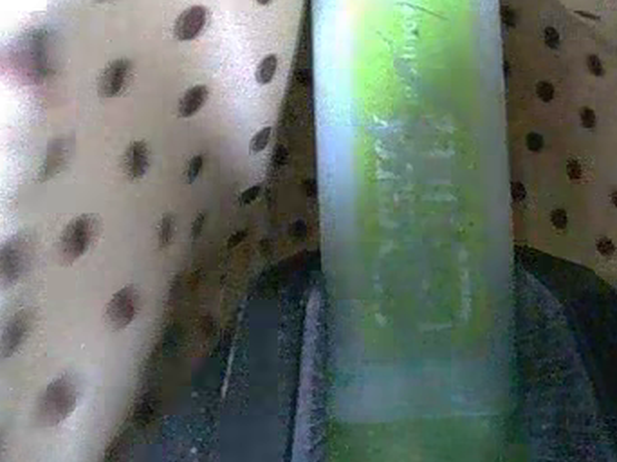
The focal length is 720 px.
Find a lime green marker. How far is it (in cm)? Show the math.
Location: (403, 213)
Edges: (321, 241), (510, 229)
Size in pixels = sqrt((510 - 321)^2 + (241 - 229)^2) = 189 px
True size ≈ 2.2 cm
Distance from the camera = focal length * true size / size in pixels = 720 * 2.2 / 189 = 8.4 cm
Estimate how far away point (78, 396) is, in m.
0.071
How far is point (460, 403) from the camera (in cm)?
8.2
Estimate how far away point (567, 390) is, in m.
0.071
